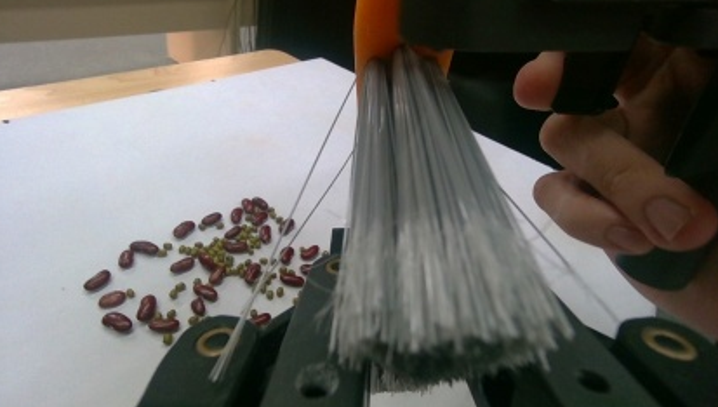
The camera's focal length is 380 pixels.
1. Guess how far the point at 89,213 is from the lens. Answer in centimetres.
25.7 centimetres
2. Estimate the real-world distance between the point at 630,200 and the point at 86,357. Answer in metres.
0.242 metres
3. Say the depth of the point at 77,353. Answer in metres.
0.186 metres
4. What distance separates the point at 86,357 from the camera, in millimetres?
185 millimetres
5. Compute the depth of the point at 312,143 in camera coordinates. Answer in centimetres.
38.7 centimetres
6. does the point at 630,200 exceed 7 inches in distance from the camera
no
